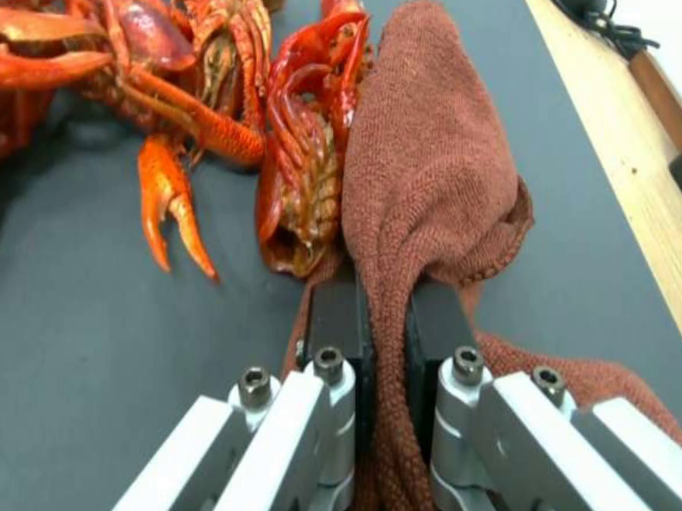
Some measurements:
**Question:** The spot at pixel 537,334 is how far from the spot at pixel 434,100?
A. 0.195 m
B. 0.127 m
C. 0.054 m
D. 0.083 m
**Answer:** B

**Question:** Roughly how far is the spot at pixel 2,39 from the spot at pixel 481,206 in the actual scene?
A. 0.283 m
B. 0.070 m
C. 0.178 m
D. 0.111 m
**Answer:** C

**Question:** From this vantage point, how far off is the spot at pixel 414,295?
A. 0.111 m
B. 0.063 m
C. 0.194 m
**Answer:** A

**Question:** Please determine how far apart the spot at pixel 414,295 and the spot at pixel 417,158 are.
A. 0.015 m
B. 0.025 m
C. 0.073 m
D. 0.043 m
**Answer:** D

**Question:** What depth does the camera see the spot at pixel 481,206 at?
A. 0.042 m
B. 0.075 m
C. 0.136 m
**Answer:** C

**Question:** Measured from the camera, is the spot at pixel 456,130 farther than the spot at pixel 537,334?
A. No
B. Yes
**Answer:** A

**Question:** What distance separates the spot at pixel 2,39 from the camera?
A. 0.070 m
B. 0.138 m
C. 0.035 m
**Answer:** B

